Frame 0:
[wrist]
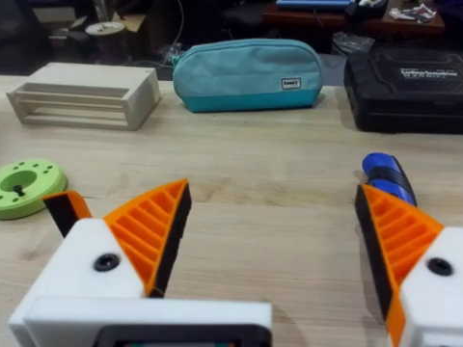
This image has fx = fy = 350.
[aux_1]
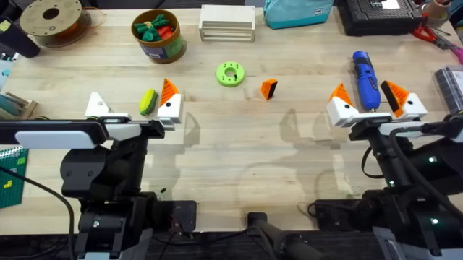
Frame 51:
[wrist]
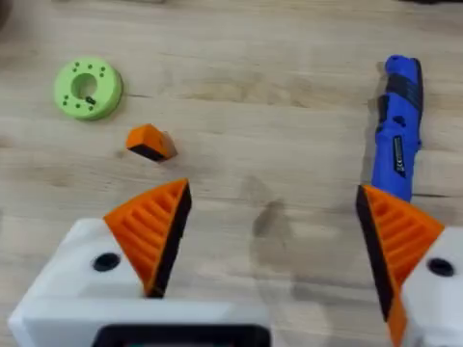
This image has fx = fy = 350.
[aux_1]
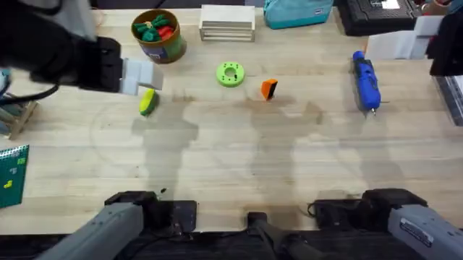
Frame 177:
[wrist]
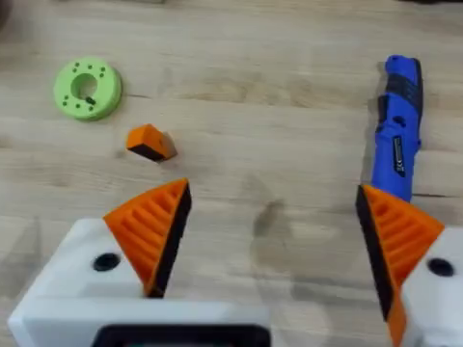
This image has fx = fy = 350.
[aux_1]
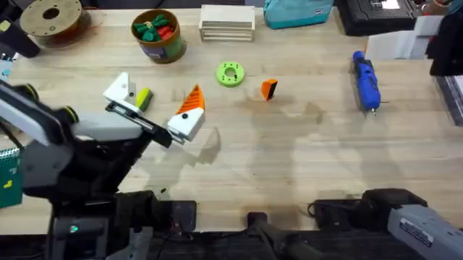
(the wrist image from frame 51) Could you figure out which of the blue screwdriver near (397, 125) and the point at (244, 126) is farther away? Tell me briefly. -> Probably the point at (244, 126).
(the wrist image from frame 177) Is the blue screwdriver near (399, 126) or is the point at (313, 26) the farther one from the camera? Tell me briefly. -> The point at (313, 26) is further away.
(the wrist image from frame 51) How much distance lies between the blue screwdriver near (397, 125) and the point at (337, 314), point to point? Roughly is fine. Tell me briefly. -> Close to 24 cm.
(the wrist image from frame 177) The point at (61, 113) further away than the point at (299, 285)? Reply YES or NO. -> YES.
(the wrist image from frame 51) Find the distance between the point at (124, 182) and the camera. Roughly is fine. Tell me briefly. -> It's roughly 49 cm from the lens.
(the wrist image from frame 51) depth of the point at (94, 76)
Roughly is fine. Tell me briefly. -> The point at (94, 76) sits about 50 cm away.
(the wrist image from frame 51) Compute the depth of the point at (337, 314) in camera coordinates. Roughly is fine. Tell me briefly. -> 42 cm.
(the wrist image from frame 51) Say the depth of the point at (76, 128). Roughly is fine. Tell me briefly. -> Roughly 51 cm from the viewpoint.
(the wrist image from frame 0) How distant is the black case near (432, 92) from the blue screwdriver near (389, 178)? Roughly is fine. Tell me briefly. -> Approximately 18 cm.
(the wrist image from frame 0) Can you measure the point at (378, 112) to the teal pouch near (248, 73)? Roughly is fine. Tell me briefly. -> Straight line: 20 cm.
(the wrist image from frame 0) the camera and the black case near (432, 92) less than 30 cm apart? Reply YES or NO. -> NO.
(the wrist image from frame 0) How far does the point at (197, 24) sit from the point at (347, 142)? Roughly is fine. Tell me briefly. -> It's about 280 cm.
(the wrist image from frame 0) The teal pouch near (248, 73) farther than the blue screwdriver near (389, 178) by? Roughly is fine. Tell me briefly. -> Roughly 17 cm.
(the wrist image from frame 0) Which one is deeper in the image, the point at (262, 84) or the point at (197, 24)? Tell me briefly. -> The point at (197, 24) is further away.
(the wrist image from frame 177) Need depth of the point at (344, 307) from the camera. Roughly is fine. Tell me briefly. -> It's 42 cm away.
